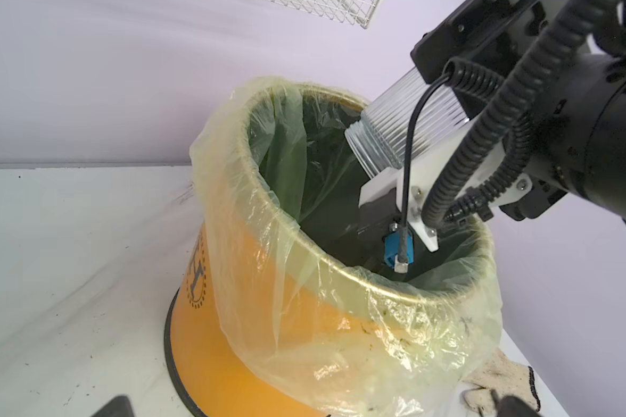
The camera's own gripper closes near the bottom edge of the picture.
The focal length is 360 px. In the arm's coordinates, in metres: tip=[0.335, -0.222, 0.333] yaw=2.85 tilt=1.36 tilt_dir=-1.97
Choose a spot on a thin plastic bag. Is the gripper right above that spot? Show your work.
Thin plastic bag: pixel (367, 341)
Spot straight below the gripper: below the picture
Error right in the picture ≈ 0.059 m
Error up in the picture ≈ 0.072 m
Picture right, in the arm's axes = (cos(yaw), sin(yaw)) = (cos(2.85), sin(2.85)) = (-0.958, 0.287)
Picture up, in the arm's axes = (-sin(yaw), cos(yaw)) = (-0.287, -0.958)
Move = error right × picture right + error up × picture up = 0.059 × (-0.958, 0.287) + 0.072 × (-0.287, -0.958) = (-0.077, -0.052) m
Target = tip + move = (0.335, -0.222) + (-0.077, -0.052) = (0.258, -0.274) m
Distance to move = √((-0.077)² + (-0.052)²) = 0.093 m
Lined up (within 0.02 m)? 0.093 ≥ 0.02, so no
